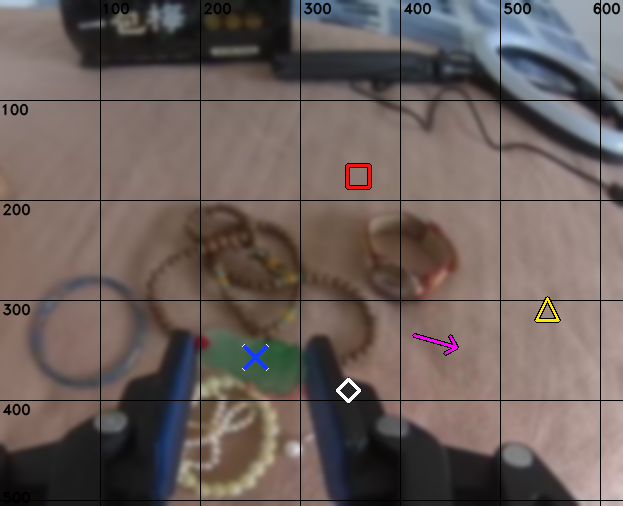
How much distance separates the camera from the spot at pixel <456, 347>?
0.241 meters

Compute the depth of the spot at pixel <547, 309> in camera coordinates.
0.262 meters

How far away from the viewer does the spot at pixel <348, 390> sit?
0.096 meters

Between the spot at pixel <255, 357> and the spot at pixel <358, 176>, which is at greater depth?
The spot at pixel <358, 176>

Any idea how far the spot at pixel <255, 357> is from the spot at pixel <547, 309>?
0.230 meters

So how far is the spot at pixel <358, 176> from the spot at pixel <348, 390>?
0.237 meters

